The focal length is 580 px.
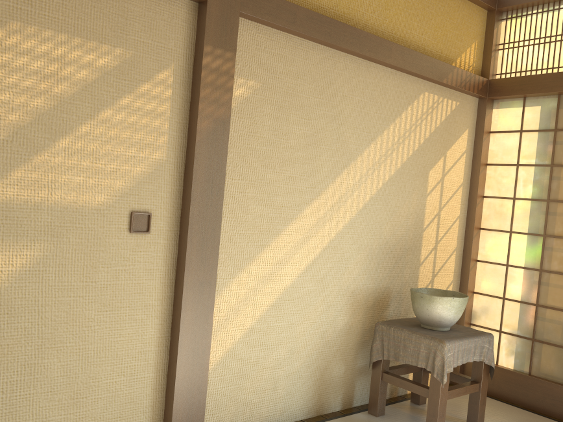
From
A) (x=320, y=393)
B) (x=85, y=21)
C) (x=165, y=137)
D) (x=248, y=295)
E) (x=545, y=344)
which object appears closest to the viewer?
(x=85, y=21)

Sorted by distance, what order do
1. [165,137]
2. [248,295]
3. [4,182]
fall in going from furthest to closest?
[248,295], [165,137], [4,182]

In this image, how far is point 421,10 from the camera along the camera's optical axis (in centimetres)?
389

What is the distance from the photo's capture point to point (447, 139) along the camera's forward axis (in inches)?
165

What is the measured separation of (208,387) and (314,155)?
1424 mm

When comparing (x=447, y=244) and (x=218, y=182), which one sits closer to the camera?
(x=218, y=182)

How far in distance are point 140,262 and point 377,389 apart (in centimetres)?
177

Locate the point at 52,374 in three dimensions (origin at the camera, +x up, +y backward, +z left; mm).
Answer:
(-705, -2493, 988)

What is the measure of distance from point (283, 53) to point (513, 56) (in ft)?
6.88

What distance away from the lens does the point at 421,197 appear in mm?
4048

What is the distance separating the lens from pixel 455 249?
437 centimetres

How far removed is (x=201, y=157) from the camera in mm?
2796

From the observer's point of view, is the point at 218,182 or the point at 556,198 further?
the point at 556,198

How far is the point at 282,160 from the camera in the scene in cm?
322

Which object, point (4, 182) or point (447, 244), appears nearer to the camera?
point (4, 182)

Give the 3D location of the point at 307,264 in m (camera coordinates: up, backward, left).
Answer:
(-0.31, -3.39, -0.15)

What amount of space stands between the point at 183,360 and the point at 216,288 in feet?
1.32

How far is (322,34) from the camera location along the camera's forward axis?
3.24m

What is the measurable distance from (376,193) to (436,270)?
0.91 m

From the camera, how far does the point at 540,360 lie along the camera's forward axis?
13.2 ft

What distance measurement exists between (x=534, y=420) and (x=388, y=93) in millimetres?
2367

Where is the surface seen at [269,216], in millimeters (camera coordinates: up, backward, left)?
(-33, -3187, 66)

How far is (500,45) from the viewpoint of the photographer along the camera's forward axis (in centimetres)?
440
